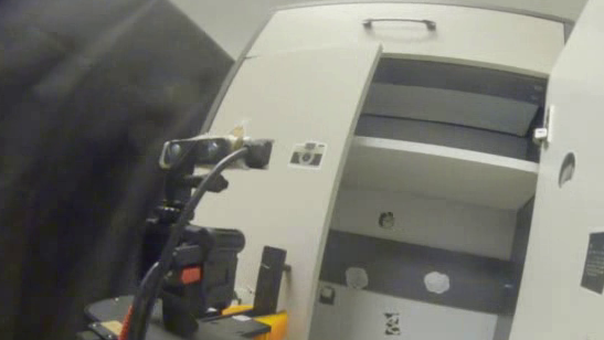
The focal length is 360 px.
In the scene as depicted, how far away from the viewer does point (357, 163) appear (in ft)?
1.830

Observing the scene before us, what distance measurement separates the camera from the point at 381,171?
560 millimetres

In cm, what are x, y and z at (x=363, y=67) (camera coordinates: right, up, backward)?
(7.5, 16.8, -48.7)

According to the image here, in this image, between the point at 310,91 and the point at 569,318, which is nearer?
the point at 569,318

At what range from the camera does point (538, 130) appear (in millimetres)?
345

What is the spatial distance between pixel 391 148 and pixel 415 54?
165 millimetres

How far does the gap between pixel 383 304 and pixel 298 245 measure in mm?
319

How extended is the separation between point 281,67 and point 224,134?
0.143 meters

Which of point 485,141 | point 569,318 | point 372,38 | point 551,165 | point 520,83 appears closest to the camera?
point 569,318

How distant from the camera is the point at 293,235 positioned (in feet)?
1.372

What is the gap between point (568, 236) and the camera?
0.644ft

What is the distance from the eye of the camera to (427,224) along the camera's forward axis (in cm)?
62.9

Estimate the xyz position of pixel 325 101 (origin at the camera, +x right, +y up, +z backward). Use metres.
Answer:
(0.026, 0.109, -0.485)

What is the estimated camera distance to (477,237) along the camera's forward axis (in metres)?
0.574

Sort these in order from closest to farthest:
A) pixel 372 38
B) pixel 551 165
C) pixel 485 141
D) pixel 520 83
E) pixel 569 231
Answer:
pixel 569 231 < pixel 551 165 < pixel 520 83 < pixel 372 38 < pixel 485 141

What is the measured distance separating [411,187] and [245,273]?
0.346 m

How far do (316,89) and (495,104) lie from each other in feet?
0.928

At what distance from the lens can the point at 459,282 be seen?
1.835ft

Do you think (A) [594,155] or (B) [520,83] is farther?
(B) [520,83]

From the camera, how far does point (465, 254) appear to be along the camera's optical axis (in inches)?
22.58

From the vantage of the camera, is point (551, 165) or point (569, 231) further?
point (551, 165)

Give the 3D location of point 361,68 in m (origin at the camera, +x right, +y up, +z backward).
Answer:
(0.072, 0.166, -0.487)

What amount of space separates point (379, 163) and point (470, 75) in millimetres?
204
